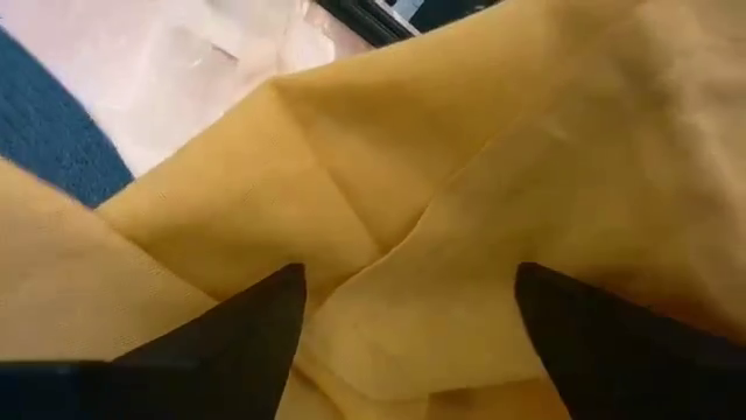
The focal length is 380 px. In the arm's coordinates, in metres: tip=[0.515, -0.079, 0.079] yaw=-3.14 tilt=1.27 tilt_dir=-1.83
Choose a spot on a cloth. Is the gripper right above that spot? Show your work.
Cloth: pixel (525, 138)
Going straight down, the gripper lands at: (352, 315)
Error right in the picture ≈ -0.004 m
Error up in the picture ≈ 0.015 m
Picture right, in the arm's axes = (cos(yaw), sin(yaw)) = (cos(-3.14), sin(-3.14)) = (-1.000, -0.002)
Picture up, in the arm's axes = (-sin(yaw), cos(yaw)) = (0.002, -1.000)
Move = error right · picture right + error up · picture up = -0.004 · (-1.000, -0.002) + 0.015 · (0.002, -1.000) = (0.004, -0.015) m
New position = tip + move = (0.515, -0.079) + (0.004, -0.015) = (0.519, -0.094) m
Distance to move = √(0.004² + (-0.015)²) = 0.016 m
Lined up (within 0.02 m)? 0.016 < 0.02, so yes
